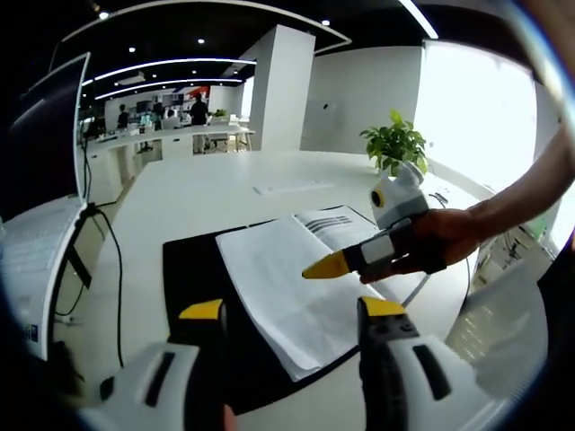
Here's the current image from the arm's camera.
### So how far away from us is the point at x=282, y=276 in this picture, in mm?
288 millimeters

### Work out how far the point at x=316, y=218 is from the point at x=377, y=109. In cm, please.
276.0 centimeters

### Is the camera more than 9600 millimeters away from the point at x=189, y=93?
No

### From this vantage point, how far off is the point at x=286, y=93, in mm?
2477 millimeters

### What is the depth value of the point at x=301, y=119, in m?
2.867 meters

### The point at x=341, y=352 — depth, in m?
0.181 meters

